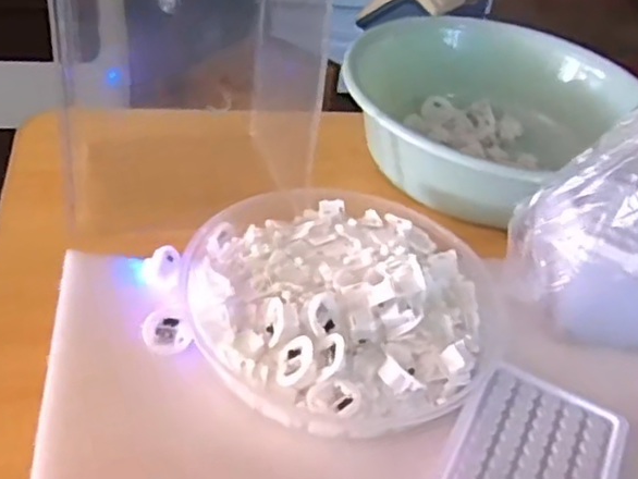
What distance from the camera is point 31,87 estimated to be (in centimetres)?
134.0

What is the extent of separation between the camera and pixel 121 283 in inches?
20.71

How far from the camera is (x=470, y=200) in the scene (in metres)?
0.623

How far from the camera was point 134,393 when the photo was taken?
0.467 meters

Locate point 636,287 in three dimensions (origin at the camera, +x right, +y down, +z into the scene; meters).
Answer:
(0.216, 0.033, 0.505)

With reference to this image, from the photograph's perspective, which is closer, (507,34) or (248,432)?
(248,432)

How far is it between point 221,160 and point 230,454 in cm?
32.1

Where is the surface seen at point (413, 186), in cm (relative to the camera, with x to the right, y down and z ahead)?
(8.5, -4.8, 66.3)

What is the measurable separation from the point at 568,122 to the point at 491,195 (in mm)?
227

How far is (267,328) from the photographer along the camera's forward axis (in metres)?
0.491

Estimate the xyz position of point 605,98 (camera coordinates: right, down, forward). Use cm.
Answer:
(29.3, -14.4, 75.4)

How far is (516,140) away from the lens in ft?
2.555

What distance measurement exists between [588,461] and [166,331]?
283mm

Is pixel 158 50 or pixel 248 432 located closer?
pixel 248 432

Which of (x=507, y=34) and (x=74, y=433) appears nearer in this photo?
(x=74, y=433)

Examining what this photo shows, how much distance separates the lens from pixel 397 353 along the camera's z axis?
1.622 feet

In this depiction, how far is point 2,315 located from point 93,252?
0.296 feet

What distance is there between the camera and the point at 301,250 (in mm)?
556

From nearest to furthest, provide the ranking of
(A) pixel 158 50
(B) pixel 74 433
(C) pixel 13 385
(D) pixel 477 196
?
(B) pixel 74 433
(C) pixel 13 385
(D) pixel 477 196
(A) pixel 158 50

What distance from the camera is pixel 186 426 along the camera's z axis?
0.465m

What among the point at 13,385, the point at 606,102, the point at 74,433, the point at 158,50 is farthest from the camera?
the point at 158,50

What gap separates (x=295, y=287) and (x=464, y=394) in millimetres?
135

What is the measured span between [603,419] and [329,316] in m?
0.191
